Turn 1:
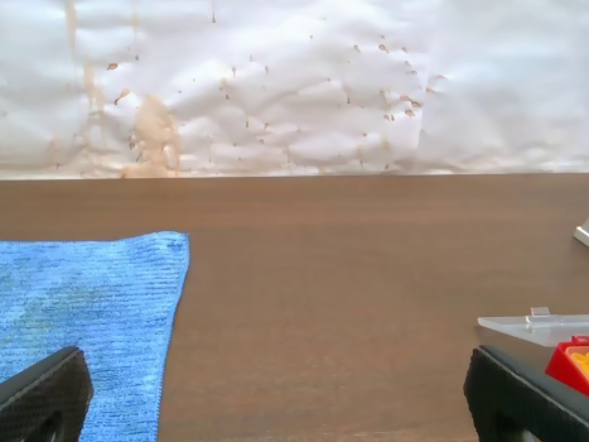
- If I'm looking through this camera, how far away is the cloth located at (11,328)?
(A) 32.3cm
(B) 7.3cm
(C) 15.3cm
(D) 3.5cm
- A
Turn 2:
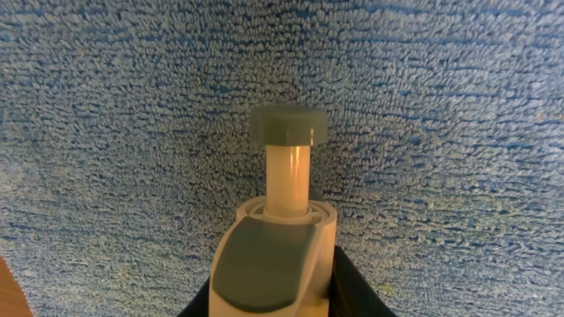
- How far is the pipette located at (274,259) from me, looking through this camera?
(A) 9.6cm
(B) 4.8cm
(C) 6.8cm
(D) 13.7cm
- C
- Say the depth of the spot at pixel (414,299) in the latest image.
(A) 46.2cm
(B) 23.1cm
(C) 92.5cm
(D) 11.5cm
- D
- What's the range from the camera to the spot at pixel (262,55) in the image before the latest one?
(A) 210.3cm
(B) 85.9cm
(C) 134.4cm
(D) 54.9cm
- D
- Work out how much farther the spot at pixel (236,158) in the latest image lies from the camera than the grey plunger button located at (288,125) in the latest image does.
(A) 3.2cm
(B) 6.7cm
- A
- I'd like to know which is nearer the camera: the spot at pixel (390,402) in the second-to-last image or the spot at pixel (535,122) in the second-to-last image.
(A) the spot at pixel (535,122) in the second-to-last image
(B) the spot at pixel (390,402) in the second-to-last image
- B
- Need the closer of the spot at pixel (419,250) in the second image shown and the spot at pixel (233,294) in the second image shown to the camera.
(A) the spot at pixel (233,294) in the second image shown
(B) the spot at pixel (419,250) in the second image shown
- A
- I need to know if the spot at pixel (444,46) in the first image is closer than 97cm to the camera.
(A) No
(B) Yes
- B
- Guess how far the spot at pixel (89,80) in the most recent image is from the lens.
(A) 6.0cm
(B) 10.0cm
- B
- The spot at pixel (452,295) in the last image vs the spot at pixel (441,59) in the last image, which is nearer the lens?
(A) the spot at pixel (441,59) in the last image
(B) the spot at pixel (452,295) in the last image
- A
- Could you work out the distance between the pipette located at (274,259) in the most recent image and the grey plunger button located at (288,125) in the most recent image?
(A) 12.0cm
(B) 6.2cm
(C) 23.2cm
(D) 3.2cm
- D
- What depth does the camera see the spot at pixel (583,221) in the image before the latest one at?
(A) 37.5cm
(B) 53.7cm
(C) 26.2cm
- B
